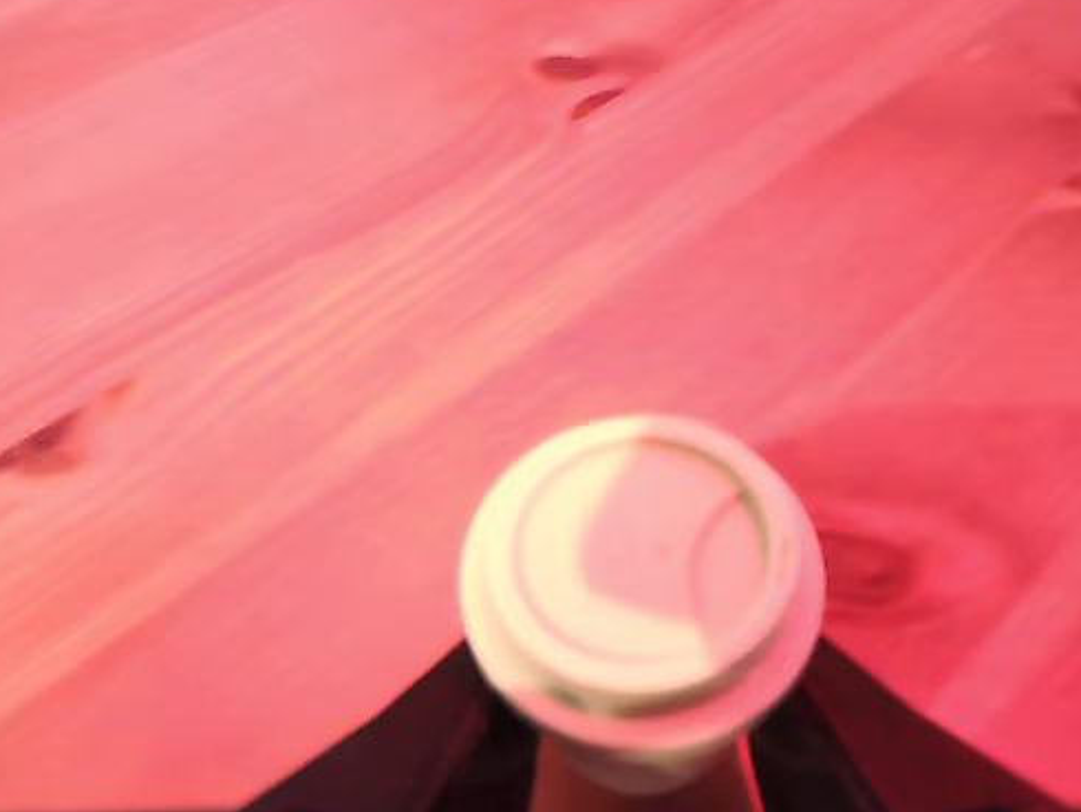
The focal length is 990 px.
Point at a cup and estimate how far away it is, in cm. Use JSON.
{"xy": [645, 565], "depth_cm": 9.1}
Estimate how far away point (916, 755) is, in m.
0.08
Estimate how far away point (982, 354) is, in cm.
18.2
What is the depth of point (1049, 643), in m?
0.15
